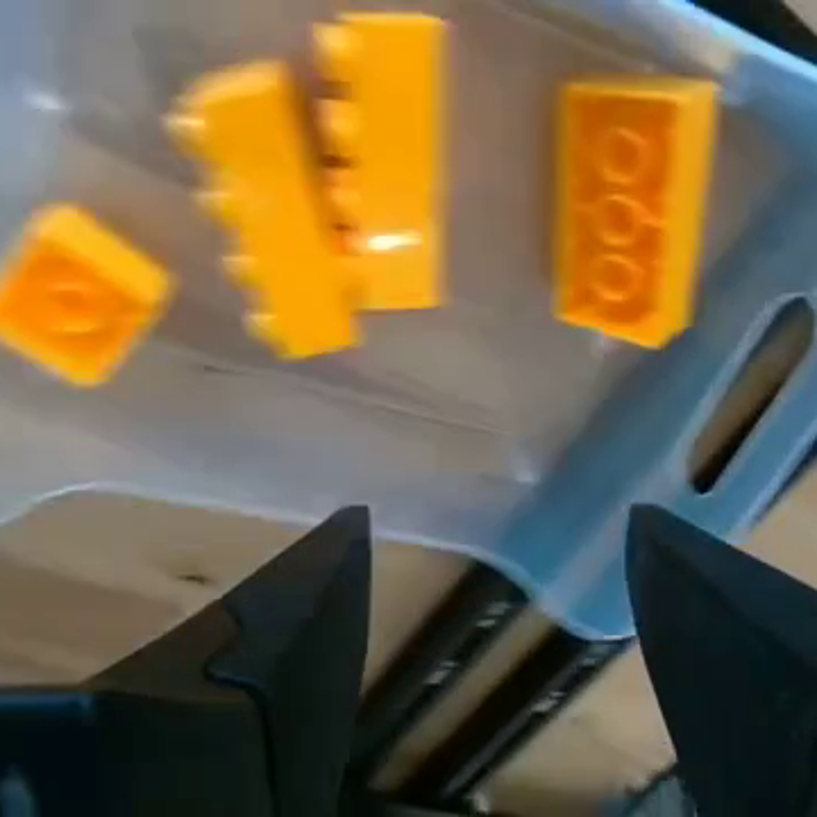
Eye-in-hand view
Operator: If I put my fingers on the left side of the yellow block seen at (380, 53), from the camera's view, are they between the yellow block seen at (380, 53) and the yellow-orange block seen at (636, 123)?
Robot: no
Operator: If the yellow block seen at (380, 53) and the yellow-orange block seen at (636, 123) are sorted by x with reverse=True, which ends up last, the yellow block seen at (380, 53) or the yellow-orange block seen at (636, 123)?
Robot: the yellow block
